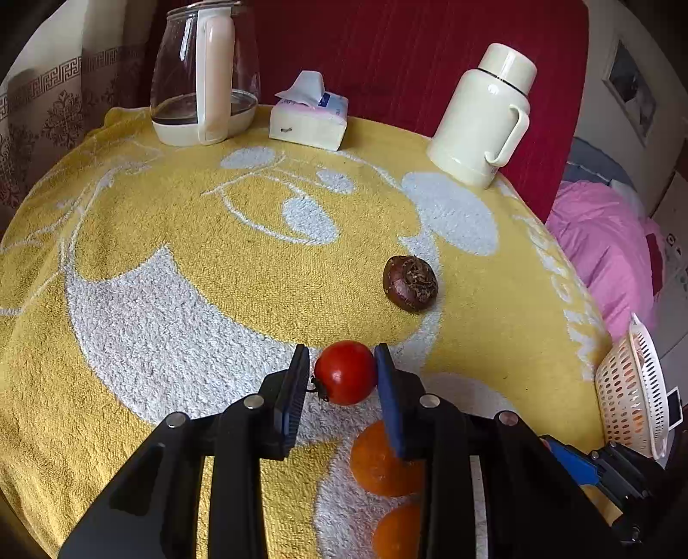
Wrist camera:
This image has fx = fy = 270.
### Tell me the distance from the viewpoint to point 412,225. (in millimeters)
about 241 mm

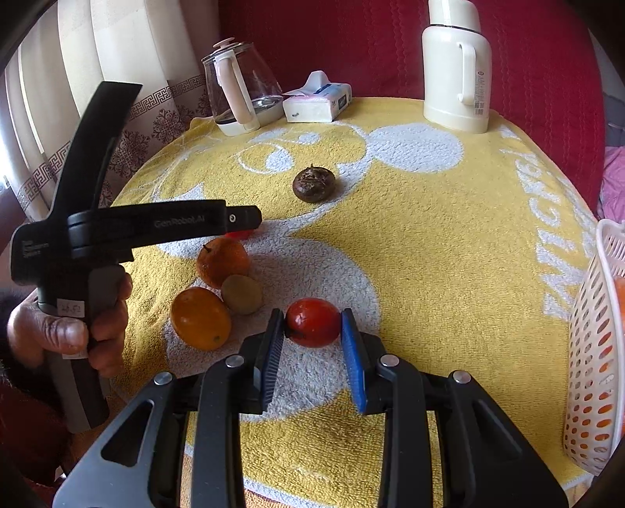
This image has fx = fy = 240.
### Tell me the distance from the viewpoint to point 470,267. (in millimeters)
about 146 mm

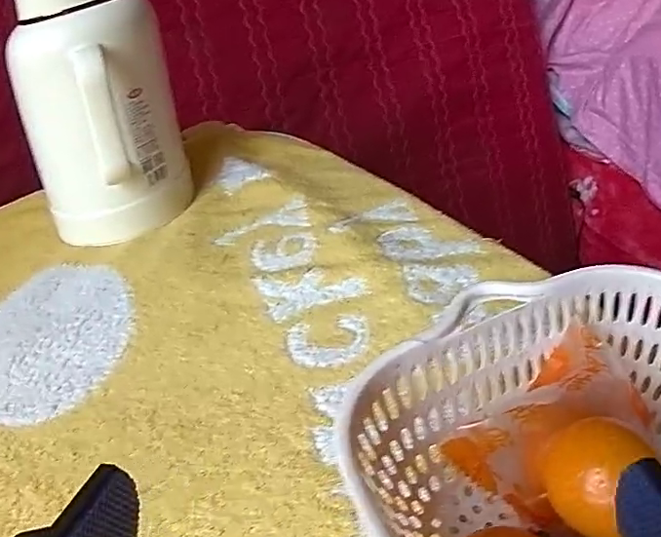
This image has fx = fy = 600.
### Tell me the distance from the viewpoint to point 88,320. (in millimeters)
about 364 mm

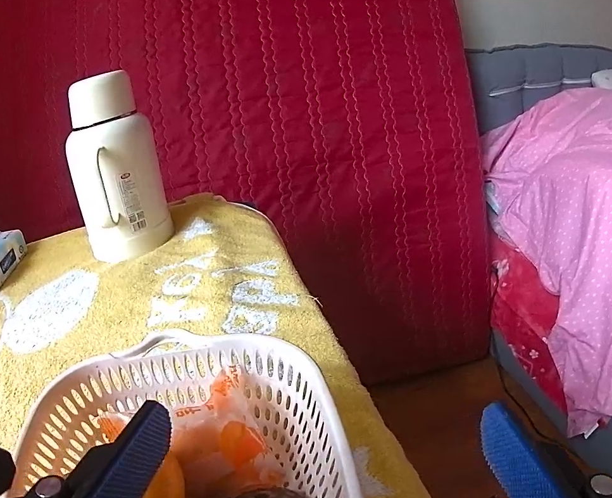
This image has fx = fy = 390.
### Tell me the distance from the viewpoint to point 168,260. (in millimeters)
about 462 mm

